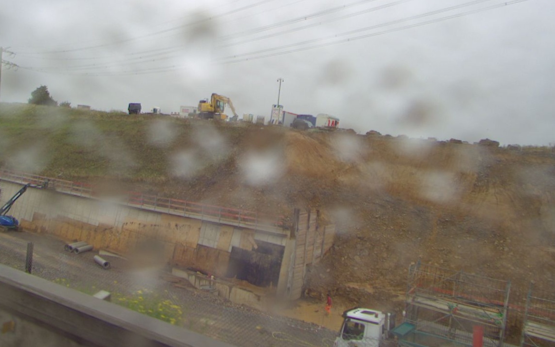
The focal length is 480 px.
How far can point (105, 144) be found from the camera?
65.4 metres

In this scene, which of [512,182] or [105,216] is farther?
[512,182]

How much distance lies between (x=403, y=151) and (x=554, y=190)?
15.1 metres

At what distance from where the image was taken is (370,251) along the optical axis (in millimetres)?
47730

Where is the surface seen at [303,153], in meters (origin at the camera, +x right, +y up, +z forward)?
(2.65, 2.11, 53.54)

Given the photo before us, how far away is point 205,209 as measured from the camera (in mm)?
42794

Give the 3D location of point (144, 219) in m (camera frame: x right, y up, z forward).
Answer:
(-13.33, -4.42, 46.97)

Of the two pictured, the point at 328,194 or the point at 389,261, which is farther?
the point at 328,194

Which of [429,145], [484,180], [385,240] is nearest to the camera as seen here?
[385,240]

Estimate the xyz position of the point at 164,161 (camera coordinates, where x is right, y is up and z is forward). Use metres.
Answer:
(-13.77, 1.38, 57.05)

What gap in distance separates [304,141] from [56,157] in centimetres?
3635

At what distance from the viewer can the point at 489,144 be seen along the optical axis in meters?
59.8

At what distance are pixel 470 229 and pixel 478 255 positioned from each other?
330cm

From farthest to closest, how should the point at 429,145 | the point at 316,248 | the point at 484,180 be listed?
1. the point at 429,145
2. the point at 484,180
3. the point at 316,248

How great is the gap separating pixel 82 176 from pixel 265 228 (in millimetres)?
30331

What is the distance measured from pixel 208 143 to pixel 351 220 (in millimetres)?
19847

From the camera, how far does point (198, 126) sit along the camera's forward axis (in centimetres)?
6361

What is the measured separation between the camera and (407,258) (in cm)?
4681

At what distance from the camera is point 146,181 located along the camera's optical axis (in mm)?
53258

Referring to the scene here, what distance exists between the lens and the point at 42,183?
60.4m

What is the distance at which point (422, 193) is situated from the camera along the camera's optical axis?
177 feet

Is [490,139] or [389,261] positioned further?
[490,139]

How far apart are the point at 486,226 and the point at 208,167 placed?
2798 centimetres
